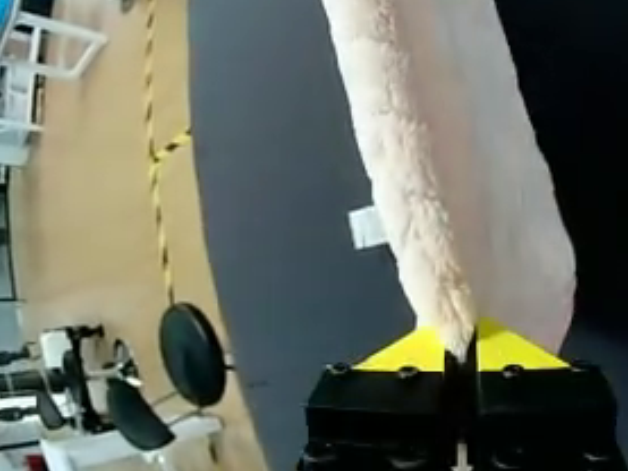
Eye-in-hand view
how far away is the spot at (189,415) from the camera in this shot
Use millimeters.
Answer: 1792 mm
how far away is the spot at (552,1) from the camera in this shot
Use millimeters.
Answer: 283 mm
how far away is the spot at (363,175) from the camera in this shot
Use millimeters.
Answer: 402 mm
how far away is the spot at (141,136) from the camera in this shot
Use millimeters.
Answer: 2110 mm
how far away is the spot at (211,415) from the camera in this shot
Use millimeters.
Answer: 1783 mm
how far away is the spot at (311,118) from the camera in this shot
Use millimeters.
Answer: 441 mm
